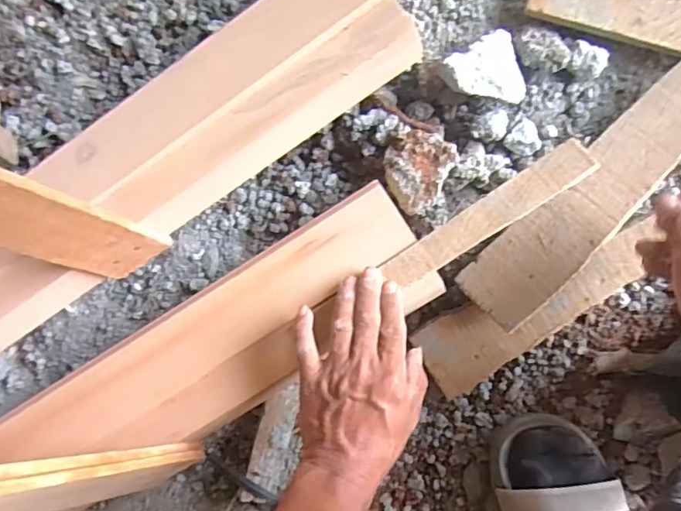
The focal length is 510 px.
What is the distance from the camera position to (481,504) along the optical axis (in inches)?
20.67

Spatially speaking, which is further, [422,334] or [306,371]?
[422,334]

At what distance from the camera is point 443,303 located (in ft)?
1.679

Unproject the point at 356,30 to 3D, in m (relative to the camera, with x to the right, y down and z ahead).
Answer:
(0.012, -0.173, 0.384)

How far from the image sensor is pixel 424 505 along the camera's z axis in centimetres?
53.6

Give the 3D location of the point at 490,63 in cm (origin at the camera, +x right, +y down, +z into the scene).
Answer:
(13.2, -16.9, 44.2)

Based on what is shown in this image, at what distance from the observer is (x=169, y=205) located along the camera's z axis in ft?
1.334

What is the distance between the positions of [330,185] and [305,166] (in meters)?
0.033

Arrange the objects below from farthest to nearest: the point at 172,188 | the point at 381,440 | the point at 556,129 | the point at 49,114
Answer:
the point at 49,114 → the point at 556,129 → the point at 172,188 → the point at 381,440

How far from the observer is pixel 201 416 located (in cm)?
44.1

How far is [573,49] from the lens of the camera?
44.6 centimetres

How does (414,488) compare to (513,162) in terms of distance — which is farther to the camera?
(414,488)

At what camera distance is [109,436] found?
45.3 centimetres

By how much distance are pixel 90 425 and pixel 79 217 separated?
0.214 m

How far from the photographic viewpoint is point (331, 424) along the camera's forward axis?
14.26 inches

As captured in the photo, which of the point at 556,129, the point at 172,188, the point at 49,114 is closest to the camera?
the point at 172,188

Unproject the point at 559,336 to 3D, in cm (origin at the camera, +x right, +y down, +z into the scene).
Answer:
(21.0, 7.7, 48.8)

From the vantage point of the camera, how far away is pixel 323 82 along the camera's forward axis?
15.23 inches

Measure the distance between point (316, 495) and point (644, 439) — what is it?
0.338 metres

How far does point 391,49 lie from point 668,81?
243mm

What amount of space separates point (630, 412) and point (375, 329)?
283 mm

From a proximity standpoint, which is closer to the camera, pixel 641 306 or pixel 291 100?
pixel 291 100

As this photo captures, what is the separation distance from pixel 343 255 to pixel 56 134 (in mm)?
332
